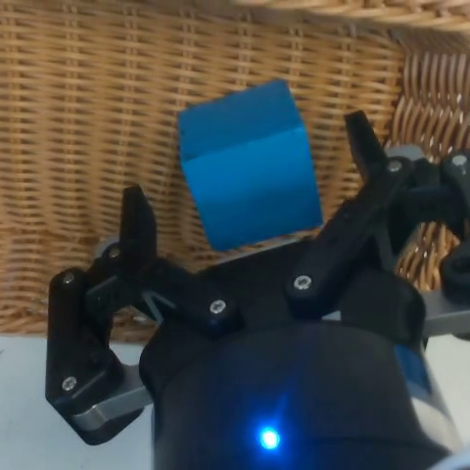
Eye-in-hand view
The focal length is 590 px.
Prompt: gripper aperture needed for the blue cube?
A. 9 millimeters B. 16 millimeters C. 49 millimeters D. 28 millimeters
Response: C

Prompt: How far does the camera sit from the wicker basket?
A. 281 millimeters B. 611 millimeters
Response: A

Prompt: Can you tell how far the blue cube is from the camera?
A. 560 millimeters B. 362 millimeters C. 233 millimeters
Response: C

